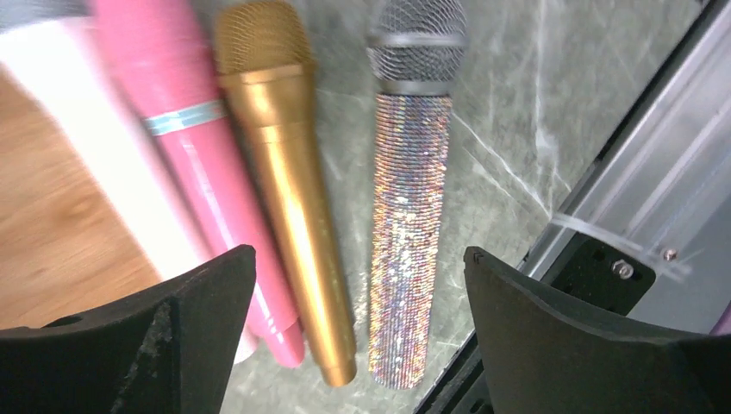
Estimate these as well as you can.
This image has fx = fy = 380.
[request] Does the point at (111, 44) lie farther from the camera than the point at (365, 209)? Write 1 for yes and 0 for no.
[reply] 0
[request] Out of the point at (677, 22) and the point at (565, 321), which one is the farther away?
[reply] The point at (677, 22)
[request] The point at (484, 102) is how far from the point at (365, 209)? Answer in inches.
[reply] 4 in
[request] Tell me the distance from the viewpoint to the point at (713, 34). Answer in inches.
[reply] 9 in
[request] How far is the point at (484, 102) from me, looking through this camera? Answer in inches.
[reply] 9 in
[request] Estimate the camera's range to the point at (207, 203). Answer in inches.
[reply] 8 in
